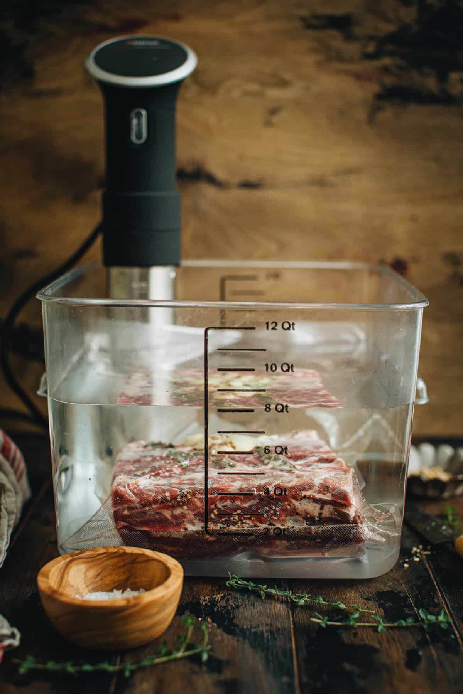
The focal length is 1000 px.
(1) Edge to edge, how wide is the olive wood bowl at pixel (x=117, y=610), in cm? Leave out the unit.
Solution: 9.0
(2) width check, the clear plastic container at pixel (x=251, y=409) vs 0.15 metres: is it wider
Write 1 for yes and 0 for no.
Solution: 1
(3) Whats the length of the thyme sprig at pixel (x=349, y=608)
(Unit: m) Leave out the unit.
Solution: 0.155
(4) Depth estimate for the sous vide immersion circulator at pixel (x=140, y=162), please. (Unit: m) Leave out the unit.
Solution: 0.833
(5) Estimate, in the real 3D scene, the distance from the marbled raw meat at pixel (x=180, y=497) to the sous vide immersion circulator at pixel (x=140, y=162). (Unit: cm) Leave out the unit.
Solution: 28.9
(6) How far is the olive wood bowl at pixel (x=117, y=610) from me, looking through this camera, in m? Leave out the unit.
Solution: 0.631
